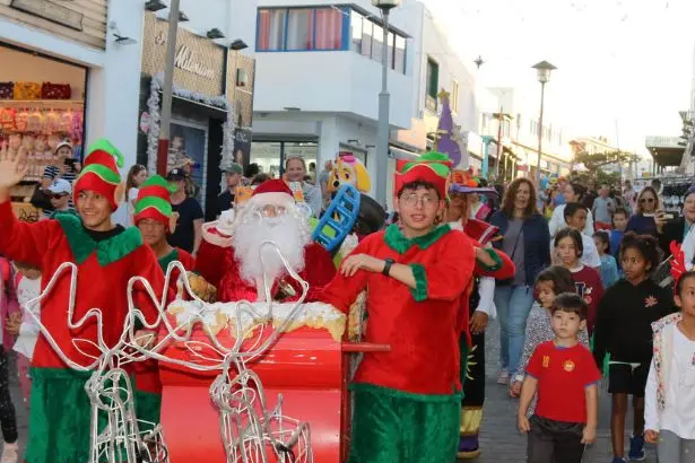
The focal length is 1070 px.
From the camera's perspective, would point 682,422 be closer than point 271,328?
No

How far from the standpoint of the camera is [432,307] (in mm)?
4928

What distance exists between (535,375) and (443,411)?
1.10 metres

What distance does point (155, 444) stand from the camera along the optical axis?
440 centimetres

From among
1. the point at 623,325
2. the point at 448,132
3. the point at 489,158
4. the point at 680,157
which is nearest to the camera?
the point at 623,325

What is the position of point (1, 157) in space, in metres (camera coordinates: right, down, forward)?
(-1.48, -0.32, 4.56)

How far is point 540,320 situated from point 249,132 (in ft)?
55.1

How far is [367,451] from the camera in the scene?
4900 mm

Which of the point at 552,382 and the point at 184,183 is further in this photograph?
the point at 184,183

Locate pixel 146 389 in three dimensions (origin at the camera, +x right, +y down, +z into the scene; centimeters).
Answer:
(-92, 72, 484)

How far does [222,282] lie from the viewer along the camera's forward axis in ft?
18.6

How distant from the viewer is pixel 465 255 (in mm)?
4883

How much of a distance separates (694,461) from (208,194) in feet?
58.1

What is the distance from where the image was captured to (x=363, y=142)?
1375 inches

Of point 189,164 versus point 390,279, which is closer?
point 390,279

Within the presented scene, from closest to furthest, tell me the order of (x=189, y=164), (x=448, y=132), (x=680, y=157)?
(x=448, y=132)
(x=189, y=164)
(x=680, y=157)

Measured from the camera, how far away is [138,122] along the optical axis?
719 inches

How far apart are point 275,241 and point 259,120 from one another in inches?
1100

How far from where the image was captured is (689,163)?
135 feet

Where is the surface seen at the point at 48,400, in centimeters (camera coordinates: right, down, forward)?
(-131, 74, 465)

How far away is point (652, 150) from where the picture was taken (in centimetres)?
4904

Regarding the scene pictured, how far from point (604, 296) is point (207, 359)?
398 centimetres

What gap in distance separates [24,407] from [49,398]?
427cm
